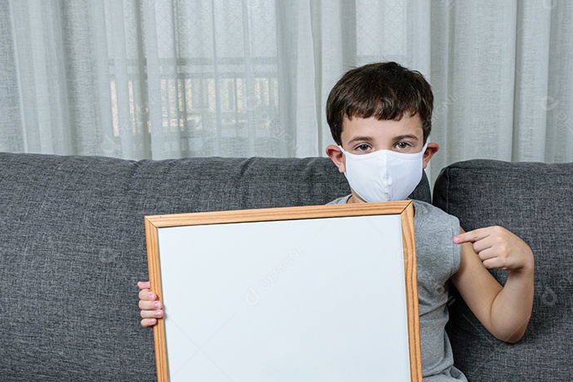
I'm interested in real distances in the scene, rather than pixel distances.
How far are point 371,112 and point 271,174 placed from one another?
30cm

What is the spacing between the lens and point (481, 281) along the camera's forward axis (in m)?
1.15

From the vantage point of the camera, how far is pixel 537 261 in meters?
1.18

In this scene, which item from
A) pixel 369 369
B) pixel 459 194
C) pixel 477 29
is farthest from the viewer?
pixel 477 29

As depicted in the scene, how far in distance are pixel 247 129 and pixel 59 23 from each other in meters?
0.61

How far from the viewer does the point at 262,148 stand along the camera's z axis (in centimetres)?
189

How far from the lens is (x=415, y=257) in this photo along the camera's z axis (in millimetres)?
1086

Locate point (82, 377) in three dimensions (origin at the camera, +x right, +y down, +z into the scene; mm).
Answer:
(-398, 367, 1304)

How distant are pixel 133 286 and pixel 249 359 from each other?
300 millimetres

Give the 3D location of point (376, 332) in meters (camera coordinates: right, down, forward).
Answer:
(0.16, 0.25, 1.10)

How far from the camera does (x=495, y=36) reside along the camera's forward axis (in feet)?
5.65

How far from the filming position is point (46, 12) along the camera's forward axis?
1.91 meters

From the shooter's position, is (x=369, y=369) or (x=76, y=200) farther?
(x=76, y=200)

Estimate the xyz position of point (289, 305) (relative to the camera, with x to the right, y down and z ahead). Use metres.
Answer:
(0.01, 0.20, 1.13)

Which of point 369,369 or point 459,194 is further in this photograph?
point 459,194

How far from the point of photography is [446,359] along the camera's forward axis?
1.20m

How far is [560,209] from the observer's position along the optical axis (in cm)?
121

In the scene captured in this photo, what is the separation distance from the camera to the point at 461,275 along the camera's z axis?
1167 millimetres

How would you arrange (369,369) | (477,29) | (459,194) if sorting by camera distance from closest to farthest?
(369,369) → (459,194) → (477,29)

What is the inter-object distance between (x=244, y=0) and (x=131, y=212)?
77cm

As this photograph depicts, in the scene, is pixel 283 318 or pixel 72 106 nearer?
pixel 283 318

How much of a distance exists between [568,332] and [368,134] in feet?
1.72

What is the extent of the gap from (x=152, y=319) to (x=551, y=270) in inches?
29.0
